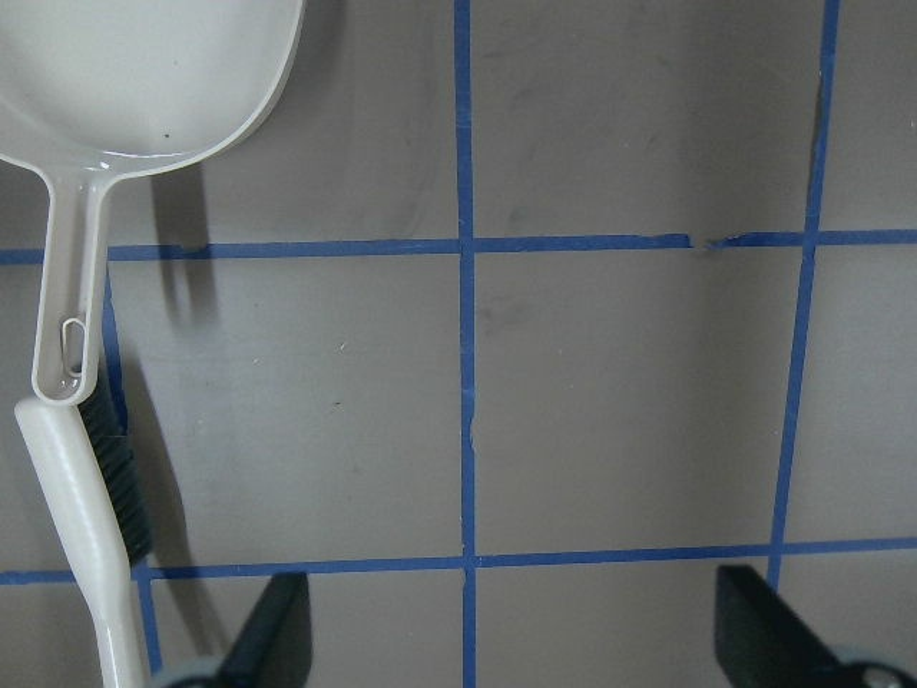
Input: Judging by the image, how wide do you think the dustpan handle at pixel 68,340 is? (in m) Tell me briefly.
Output: Edge to edge, the dustpan handle at pixel 68,340 spans 0.032 m.
Input: length the dustpan handle at pixel 68,340 please
(in m) Tell me briefly.
Output: The maximum extent of the dustpan handle at pixel 68,340 is roughly 0.129 m.
Input: How far is the dustpan handle at pixel 68,340 from where the picture was taken? (in m) Tell me briefly.
Output: The distance between the lens and the dustpan handle at pixel 68,340 is 0.374 m.
